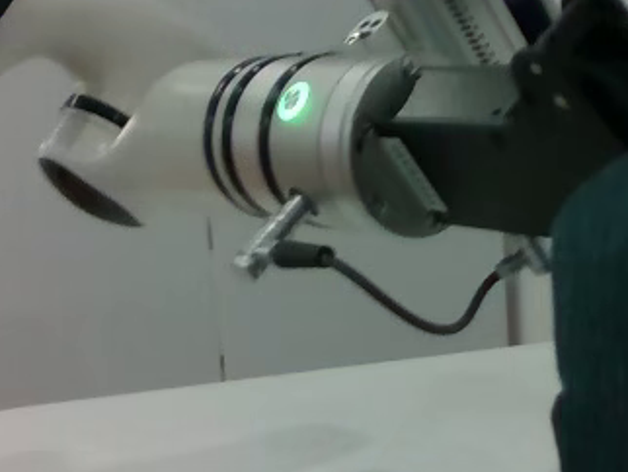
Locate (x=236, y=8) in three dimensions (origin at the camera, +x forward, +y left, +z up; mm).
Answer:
(1327, 84, 251)

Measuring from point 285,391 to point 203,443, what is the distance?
7.8cm

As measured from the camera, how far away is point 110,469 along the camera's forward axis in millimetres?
600

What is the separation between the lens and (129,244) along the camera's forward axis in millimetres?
1392

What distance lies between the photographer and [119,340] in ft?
4.659

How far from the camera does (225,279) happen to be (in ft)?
4.658

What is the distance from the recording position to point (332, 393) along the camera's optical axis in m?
0.680

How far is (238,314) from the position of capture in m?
1.443

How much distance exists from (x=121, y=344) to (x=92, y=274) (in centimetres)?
9.2

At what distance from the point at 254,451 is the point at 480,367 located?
0.171 m

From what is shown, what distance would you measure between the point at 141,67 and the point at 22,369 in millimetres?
978

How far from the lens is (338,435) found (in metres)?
0.622

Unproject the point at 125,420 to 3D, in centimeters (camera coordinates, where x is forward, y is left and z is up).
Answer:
(66.3, 10.3, -10.2)

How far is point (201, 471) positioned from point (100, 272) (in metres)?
0.833

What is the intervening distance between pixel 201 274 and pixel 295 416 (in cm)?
77.0

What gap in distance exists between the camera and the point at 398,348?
1.475 metres

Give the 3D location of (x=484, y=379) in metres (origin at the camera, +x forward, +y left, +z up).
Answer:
(0.697, -0.102, -0.086)

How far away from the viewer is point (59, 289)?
4.587ft
